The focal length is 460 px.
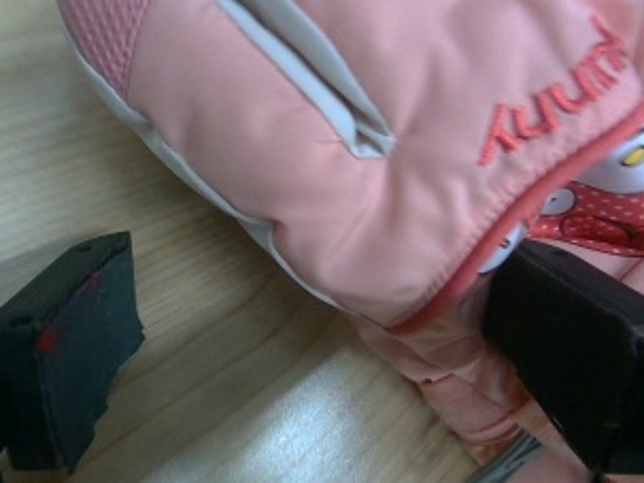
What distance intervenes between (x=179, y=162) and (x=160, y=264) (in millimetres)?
36

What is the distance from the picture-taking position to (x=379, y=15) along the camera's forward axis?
68 millimetres

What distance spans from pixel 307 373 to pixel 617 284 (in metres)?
0.07

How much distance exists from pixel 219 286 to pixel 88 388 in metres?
0.04

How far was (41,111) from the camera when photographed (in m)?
0.10

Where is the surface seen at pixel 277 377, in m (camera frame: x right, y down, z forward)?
(-0.011, 0.033, 0.111)

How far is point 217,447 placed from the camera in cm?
10.0

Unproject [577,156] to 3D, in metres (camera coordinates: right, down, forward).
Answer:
(0.035, -0.012, 0.068)

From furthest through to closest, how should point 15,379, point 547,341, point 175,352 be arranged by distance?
point 175,352
point 547,341
point 15,379

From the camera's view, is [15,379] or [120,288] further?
[120,288]

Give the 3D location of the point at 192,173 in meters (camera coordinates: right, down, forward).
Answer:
(-0.022, -0.012, 0.077)

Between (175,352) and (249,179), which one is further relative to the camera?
(175,352)

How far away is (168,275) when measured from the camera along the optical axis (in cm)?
10.4

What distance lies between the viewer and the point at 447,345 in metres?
0.09

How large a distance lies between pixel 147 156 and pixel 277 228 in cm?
5.0

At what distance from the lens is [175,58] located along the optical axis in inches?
2.72

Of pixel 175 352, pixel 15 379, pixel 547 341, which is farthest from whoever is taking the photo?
pixel 175 352

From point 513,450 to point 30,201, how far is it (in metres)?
0.12

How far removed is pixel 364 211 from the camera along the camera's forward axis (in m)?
0.07

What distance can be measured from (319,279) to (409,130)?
2.8 cm

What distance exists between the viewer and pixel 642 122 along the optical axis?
0.223 ft

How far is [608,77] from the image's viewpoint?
0.07 meters

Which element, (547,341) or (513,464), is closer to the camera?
(547,341)
